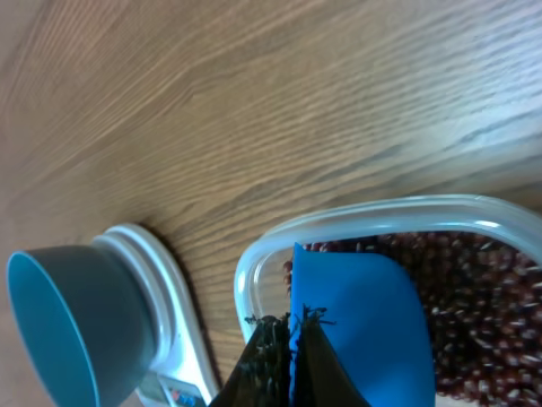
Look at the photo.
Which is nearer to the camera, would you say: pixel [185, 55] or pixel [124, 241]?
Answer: That's pixel [185, 55].
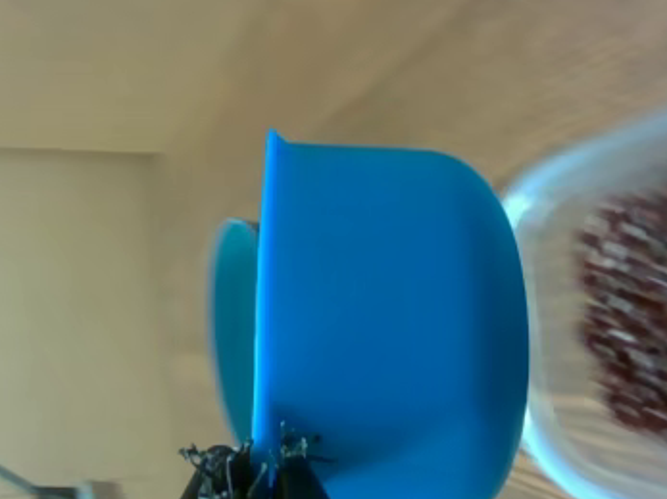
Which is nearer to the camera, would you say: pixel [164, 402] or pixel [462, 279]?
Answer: That's pixel [462, 279].
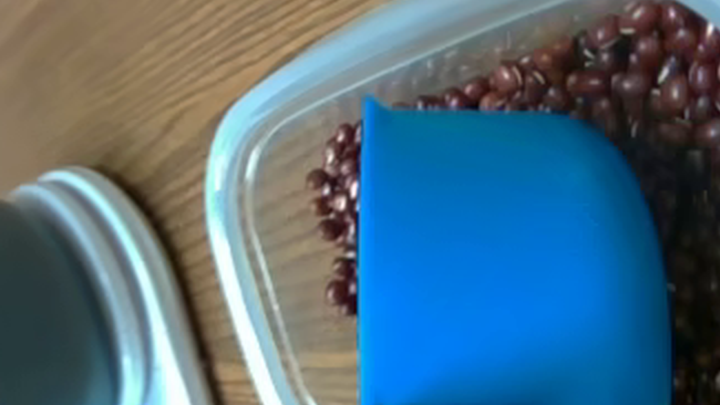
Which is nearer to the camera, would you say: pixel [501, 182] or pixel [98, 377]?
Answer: That's pixel [501, 182].
